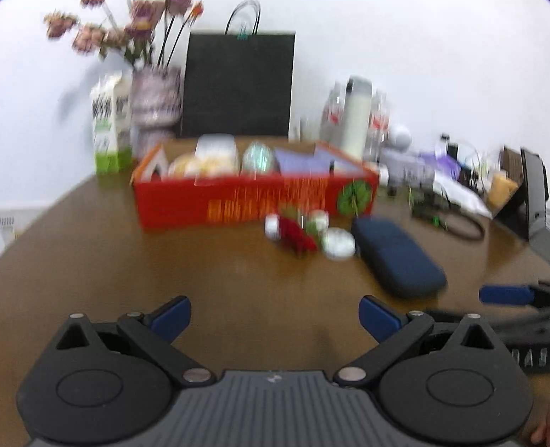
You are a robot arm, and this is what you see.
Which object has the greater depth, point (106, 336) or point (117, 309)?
point (117, 309)
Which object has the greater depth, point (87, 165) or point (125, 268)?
point (87, 165)
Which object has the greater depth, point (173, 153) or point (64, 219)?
point (173, 153)
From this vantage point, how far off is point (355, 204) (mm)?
366
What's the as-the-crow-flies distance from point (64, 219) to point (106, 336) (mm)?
370
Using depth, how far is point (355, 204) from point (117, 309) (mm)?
323
